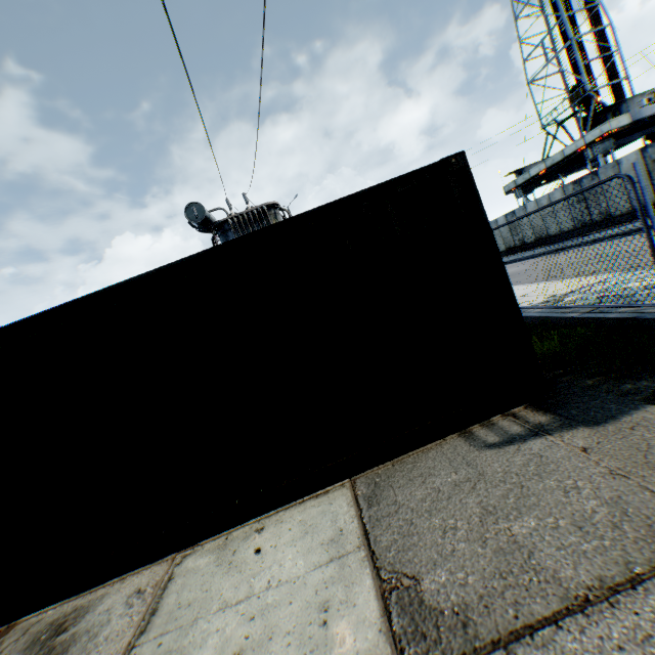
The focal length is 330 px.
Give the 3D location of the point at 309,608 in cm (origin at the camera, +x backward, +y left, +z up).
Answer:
(-234, 13, -200)

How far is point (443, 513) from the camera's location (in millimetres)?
2721

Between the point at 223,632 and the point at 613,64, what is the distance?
47125 millimetres

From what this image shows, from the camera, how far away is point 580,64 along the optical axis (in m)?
28.6

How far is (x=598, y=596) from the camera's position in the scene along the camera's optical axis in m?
1.74

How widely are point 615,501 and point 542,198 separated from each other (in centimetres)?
2636

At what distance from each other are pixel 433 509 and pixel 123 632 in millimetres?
2855

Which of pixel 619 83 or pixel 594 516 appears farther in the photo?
pixel 619 83

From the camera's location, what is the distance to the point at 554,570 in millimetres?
1950

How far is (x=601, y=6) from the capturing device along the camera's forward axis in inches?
1129

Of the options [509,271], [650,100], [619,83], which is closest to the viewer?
[509,271]

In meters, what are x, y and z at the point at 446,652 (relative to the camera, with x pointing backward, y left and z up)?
(-1.76, -0.64, -1.74)

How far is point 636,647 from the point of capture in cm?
149

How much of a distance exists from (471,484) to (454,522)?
1.51 ft

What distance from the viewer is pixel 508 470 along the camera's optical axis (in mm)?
2920

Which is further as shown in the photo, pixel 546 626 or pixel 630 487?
pixel 630 487

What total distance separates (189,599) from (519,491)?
2.97 metres

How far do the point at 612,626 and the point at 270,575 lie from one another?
7.59 feet

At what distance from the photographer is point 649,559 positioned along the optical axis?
182 cm

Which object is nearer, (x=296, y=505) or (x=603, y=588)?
(x=603, y=588)

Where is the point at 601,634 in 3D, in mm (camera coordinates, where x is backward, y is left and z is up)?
(-1586, -1326, -1484)

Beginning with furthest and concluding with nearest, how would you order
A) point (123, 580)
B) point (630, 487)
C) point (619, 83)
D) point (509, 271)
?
point (619, 83) > point (509, 271) > point (123, 580) > point (630, 487)

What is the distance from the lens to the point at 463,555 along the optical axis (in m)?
2.28
